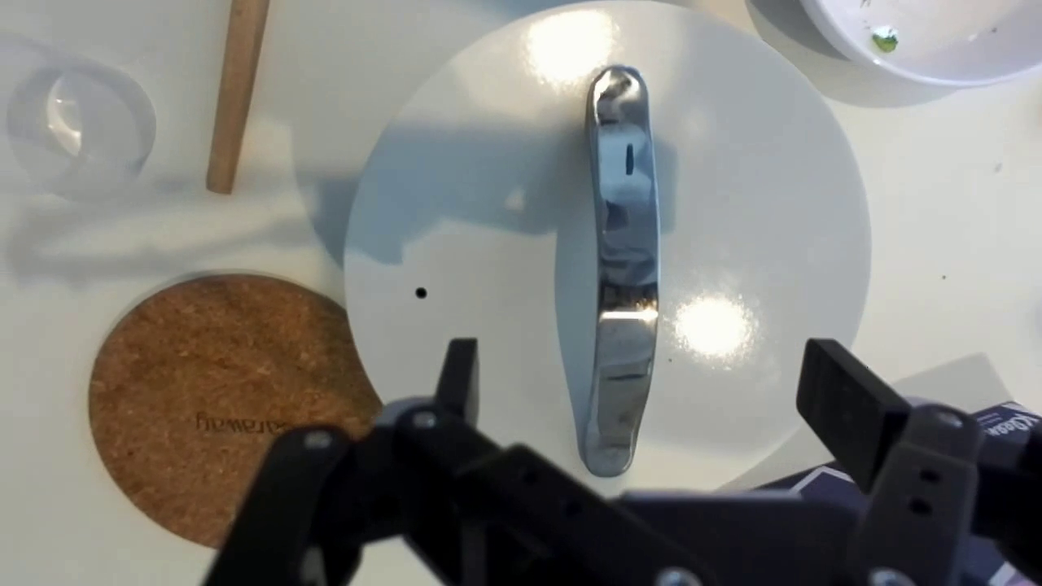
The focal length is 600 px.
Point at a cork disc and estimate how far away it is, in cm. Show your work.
Position in the image: (225, 365)
Opposite edges: (111, 475), (336, 304)
Span in pixels = √((336 - 111)² + (475 - 304)²) = 283 px
Real span ≈ 17.6 cm
Distance = focal length · real span / span in pixels = 600 · 17.6 / 283 = 37.3 cm
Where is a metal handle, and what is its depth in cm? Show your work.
Position in the image: (616, 108)
Opposite edges: (598, 270), (659, 271)
Span in pixels = √((659 - 598)² + (271 - 270)²) = 61 px
Real span ≈ 1.8 cm
Distance = focal length · real span / span in pixels = 600 · 1.8 / 61 = 17.7 cm
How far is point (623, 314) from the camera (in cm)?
18.5
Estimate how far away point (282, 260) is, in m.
0.346
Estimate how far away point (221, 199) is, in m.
0.335
